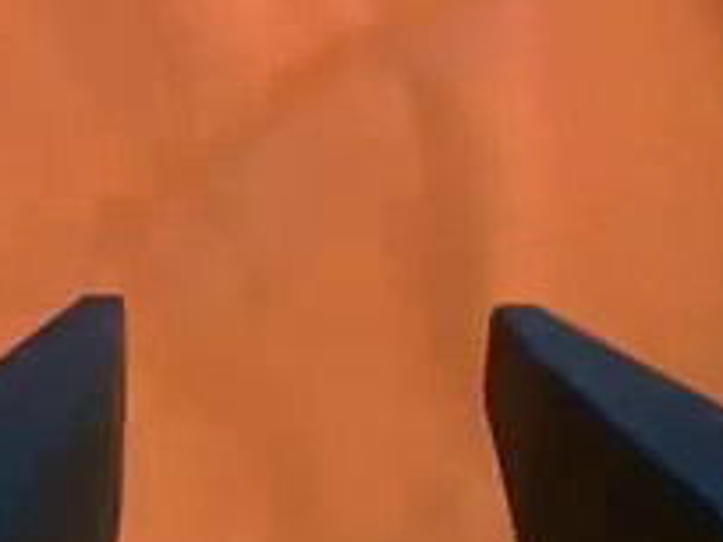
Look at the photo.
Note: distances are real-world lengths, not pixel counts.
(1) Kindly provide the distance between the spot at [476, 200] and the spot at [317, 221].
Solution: The distance is about 2.4 cm.
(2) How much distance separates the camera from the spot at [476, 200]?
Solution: Somewhere near 17.5 cm.
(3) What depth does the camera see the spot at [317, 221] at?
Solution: It's 17.6 cm away.
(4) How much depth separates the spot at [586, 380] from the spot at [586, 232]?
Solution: Roughly 8.4 cm farther from the camera.
